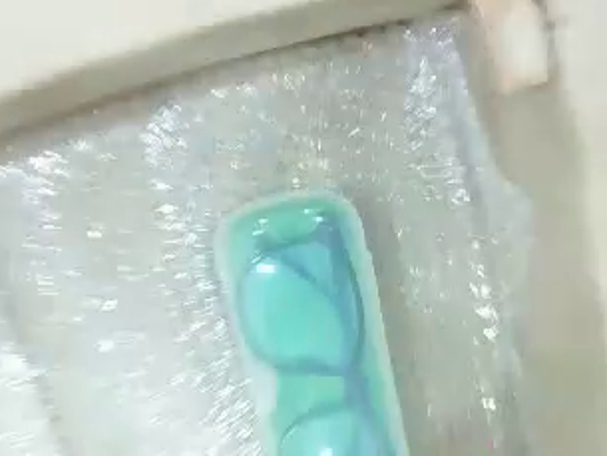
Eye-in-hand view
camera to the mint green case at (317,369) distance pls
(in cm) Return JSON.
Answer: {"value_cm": 28.5}
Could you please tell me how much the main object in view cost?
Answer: I'm sorry, but its price can't be told from the photo.
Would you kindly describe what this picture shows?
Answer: The picture shows a blue-green case with what looks like a pair of glasses in it, resting on shiny, crinkled clear plastic with beige surfaces around the edges.
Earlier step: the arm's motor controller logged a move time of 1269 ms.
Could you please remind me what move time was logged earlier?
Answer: It was 1269 ms.
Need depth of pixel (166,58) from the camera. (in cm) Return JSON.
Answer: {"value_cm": 23.4}
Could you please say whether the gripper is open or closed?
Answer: I'm sorry, but I can't tell, as the gripper's jaws aren't clearly visible in this photo.
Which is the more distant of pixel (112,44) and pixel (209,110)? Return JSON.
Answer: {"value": "pixel (209,110)"}
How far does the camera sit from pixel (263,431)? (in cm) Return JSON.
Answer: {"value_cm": 29.4}
